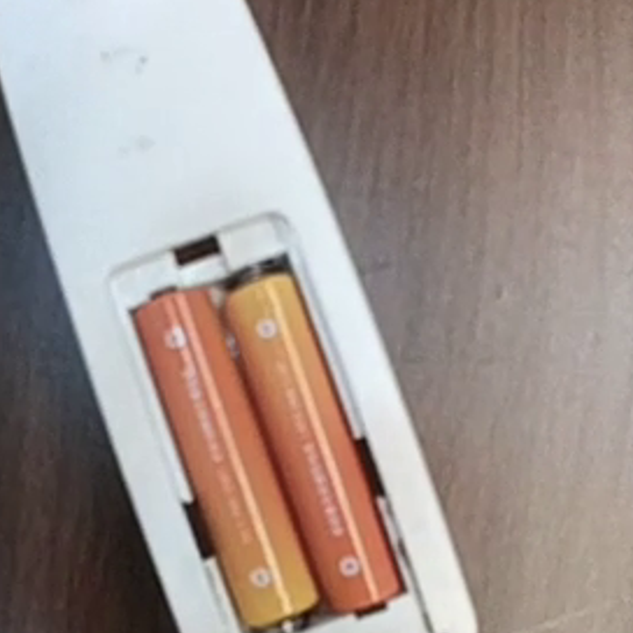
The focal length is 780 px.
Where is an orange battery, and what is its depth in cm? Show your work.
Pixel: (212, 422)
Edge pixels: (166, 293), (284, 621)
Span in pixels = √((284 − 166)² + (621 − 293)²) = 349 px
Physical span ≈ 4.3 cm
Depth = focal length × physical span ÷ span in pixels = 780 × 4.3 ÷ 349 = 9.6 cm
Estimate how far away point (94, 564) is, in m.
0.115
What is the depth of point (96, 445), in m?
0.116
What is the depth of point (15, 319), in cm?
11.7
